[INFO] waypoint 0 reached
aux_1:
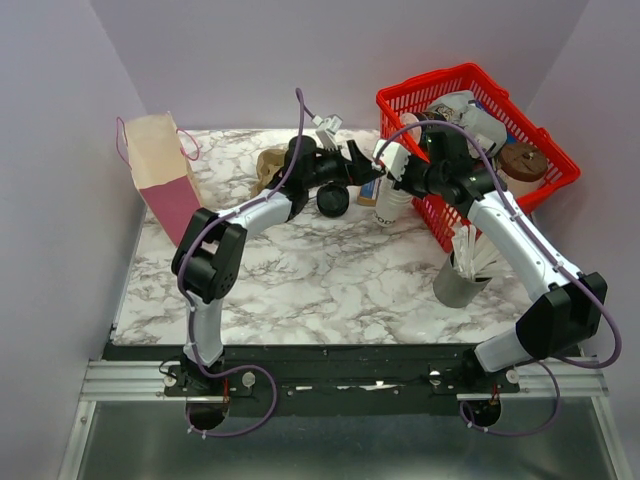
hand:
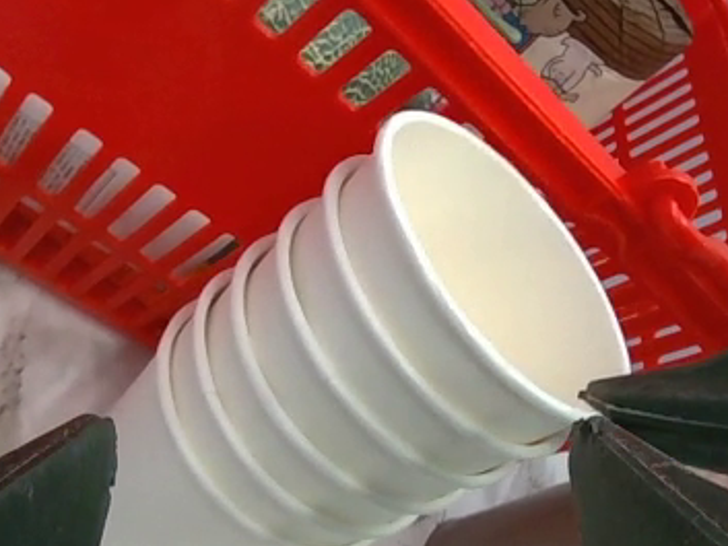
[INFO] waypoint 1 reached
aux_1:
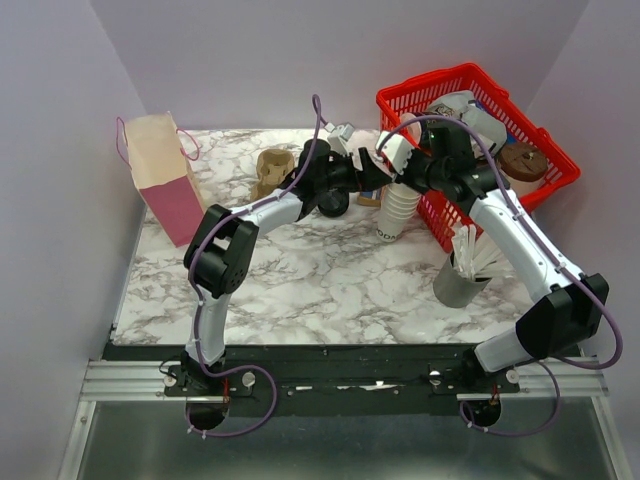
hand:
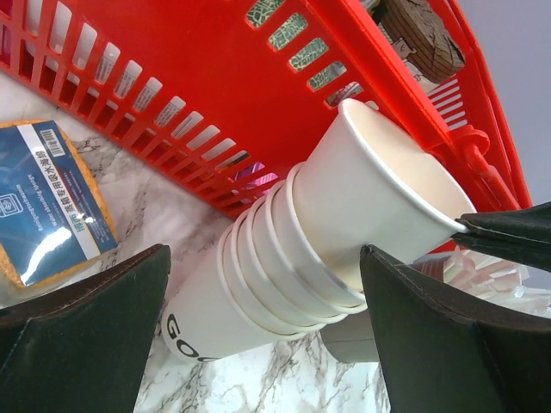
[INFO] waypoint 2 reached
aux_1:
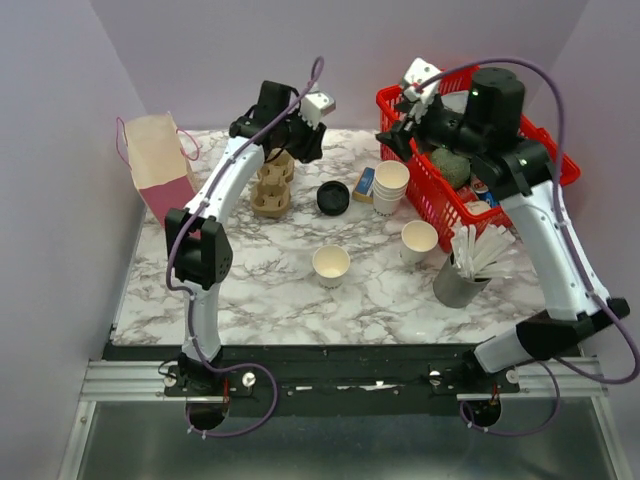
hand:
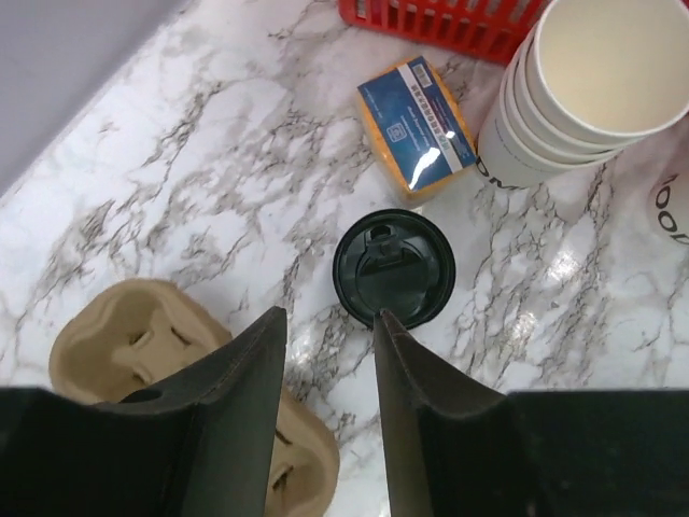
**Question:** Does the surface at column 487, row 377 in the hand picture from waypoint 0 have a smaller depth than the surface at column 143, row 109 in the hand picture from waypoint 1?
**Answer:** yes

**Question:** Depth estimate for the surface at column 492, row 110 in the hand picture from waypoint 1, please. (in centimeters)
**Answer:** around 37.0 cm

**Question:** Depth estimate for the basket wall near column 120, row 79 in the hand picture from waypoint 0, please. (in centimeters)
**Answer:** around 24.8 cm

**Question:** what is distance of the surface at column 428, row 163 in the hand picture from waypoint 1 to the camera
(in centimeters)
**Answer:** around 19.3 cm

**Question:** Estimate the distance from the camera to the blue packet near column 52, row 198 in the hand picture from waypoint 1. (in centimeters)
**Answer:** around 22.1 cm

